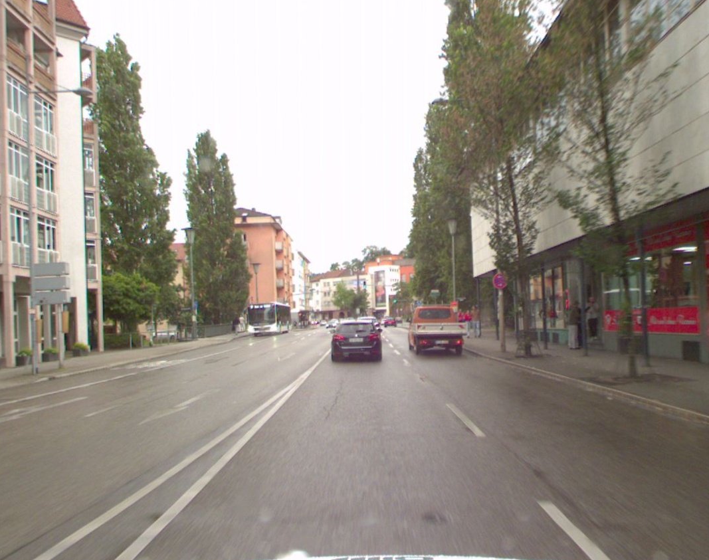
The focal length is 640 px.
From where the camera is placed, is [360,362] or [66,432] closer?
[66,432]

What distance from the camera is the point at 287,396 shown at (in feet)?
41.8

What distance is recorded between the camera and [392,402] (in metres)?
11.6

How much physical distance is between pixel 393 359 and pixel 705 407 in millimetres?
14514

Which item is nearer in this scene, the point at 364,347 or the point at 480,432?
the point at 480,432

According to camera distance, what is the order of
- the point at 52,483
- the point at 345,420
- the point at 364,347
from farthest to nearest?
the point at 364,347 > the point at 345,420 > the point at 52,483

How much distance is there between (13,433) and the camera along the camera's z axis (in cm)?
1025

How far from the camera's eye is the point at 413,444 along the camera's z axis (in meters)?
7.77

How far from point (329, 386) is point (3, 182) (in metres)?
19.8

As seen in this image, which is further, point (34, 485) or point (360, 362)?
point (360, 362)

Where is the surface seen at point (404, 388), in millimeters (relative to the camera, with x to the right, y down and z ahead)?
(1098, 2336, 13868)

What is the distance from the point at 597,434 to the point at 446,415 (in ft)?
8.13

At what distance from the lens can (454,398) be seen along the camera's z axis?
38.8 ft

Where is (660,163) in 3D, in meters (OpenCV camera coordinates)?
(6.17, -2.29, 12.93)

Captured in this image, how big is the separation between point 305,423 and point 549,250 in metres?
16.6

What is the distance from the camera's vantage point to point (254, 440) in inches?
322

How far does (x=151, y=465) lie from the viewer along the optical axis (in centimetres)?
710

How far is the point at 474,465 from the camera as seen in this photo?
21.6 feet

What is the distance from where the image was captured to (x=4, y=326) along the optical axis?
1052 inches

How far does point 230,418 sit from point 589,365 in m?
10.6

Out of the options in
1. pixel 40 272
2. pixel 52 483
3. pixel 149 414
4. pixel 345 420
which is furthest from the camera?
pixel 40 272

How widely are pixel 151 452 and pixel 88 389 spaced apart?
36.4ft

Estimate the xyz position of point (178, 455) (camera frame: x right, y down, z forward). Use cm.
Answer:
(-205, 203, 749)
